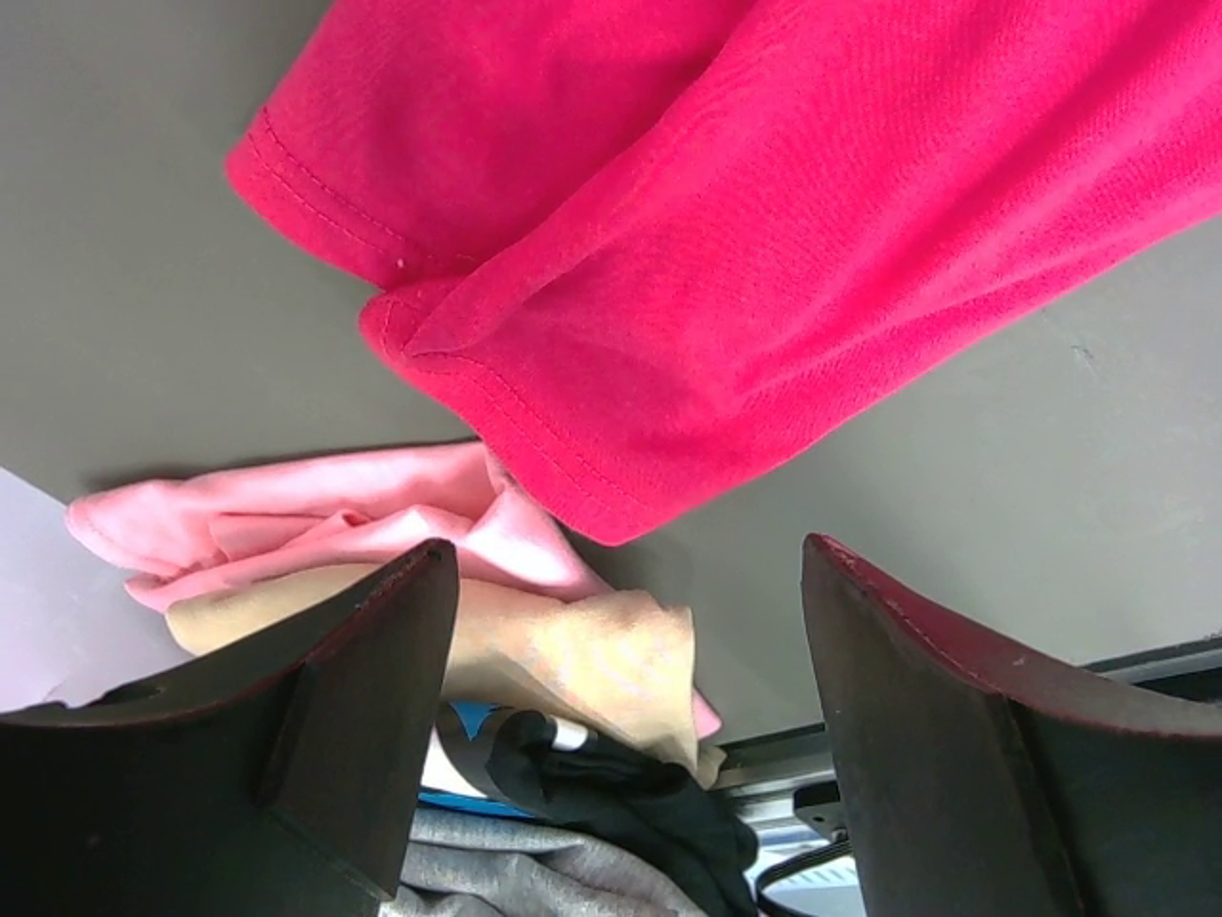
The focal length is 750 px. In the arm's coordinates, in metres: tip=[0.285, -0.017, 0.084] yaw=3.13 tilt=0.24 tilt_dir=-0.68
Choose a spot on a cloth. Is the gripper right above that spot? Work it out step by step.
Cloth: at (663, 234)
Spot straight below the gripper: (667, 393)
Error right in the image ≈ -0.002 m
Error up in the image ≈ 0.044 m
Image right, in the arm's axes = (cos(yaw), sin(yaw)) = (cos(3.13), sin(3.13)) = (-1.000, 0.012)
Image up, in the arm's axes = (-sin(yaw), cos(yaw)) = (-0.012, -1.000)
Move = error right × image right + error up × image up = -0.002 × (-1.000, 0.012) + 0.044 × (-0.012, -1.000) = (0.001, -0.044) m
Target = tip + move = (0.285, -0.017) + (0.001, -0.044) = (0.286, -0.061) m
Length of the move = √(0.001² + (-0.044)²) = 0.044 m
Lined up (within 0.02 m)? 0.044 ≥ 0.02, so no
